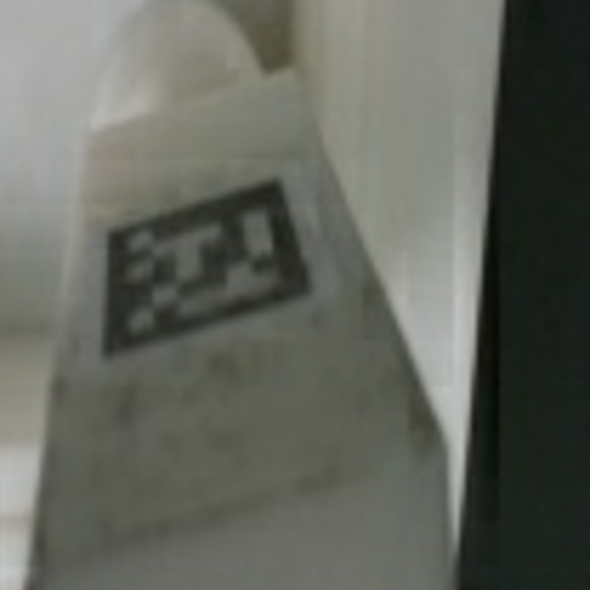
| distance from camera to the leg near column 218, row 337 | 0.080 m |
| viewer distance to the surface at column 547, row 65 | 0.172 m |
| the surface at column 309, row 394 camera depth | 0.073 m |
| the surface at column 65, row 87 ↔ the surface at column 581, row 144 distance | 0.097 m |
